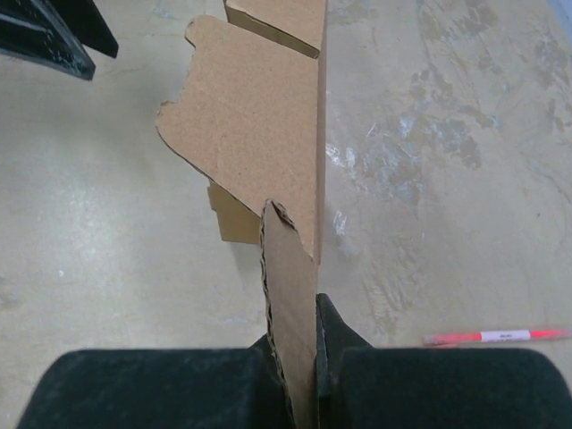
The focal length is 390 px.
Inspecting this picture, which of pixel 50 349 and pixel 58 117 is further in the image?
pixel 58 117

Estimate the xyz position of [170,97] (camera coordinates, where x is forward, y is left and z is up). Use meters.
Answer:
(0.415, 0.119, 0.121)

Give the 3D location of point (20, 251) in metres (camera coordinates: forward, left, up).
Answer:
(0.372, 0.242, -0.034)

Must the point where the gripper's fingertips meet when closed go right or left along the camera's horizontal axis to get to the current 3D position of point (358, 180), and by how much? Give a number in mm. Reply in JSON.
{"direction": "right", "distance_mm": 65}

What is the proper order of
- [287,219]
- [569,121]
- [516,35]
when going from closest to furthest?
[287,219]
[569,121]
[516,35]

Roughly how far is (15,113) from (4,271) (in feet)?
0.521

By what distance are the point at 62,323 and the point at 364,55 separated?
15.87 inches

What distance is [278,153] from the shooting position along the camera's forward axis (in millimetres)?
109

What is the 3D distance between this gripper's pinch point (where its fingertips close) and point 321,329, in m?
0.048

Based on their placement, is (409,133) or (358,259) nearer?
(358,259)

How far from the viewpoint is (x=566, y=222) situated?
0.383 meters

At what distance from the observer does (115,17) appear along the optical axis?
1.443ft

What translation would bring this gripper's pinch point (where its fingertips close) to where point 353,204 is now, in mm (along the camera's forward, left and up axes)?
(238, -58, 38)

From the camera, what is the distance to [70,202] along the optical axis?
1.262 feet

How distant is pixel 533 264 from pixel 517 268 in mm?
17

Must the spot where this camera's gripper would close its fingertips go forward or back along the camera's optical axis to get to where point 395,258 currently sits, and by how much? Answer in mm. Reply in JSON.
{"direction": "forward", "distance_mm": 224}

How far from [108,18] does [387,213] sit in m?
0.368

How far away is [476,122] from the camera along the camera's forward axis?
41.1 cm

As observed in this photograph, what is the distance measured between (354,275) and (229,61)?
28.4cm

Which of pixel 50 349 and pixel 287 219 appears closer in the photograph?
pixel 287 219

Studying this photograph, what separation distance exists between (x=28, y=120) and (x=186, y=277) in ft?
0.748

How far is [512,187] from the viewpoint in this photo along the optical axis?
39.2 centimetres

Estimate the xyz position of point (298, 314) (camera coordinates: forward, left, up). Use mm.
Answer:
(94, -3, -24)

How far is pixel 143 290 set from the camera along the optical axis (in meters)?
0.364

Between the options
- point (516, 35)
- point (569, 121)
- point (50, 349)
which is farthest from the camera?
point (516, 35)

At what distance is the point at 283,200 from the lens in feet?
0.340

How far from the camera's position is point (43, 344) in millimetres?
351
